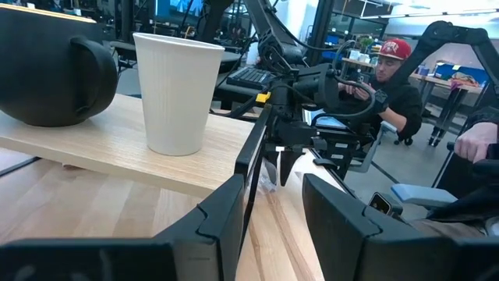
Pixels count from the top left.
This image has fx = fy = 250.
- how far forward along the tool axis is the dark mug relative to the finger tips
Tell me briefly.
- Around 13.4 centimetres forward.
- How far do the fingertips need to slide left or right to match up with the dark mug? Tell me briefly.
- 18.2 centimetres to the left, roughly.
- How far should the hand move laterally to line up with the cup @ (x=179, y=62)? Tell me briefly.
- Close to 6.9 centimetres to the left.
- If we only count the gripper's forward direction, how far is the cup @ (x=179, y=62) from the fingertips? Tell me briefly.
- Still 11.8 centimetres.
- In the end effector frame, what up/down move lines me up with the dark mug? Tell me briefly.
- Shift 4.3 centimetres up to line up.
- Say whether I should move up or down, in my camera's view, to point at the cup @ (x=179, y=62). Tell me briefly.
- Go up.
